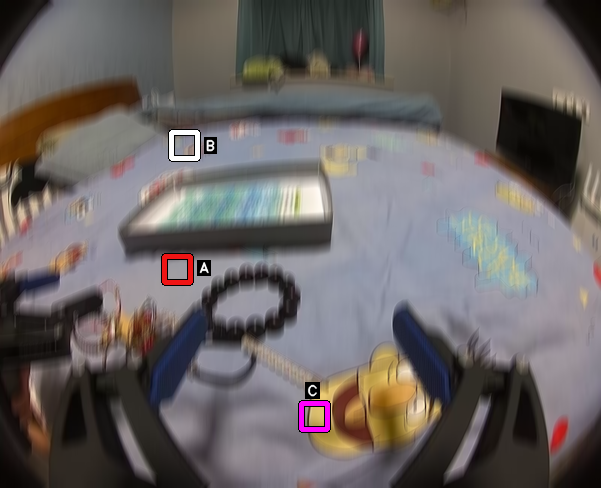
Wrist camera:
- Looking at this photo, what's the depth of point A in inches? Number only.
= 9.4
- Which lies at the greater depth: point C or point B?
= point B
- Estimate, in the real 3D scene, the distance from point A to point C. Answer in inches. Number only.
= 8.3
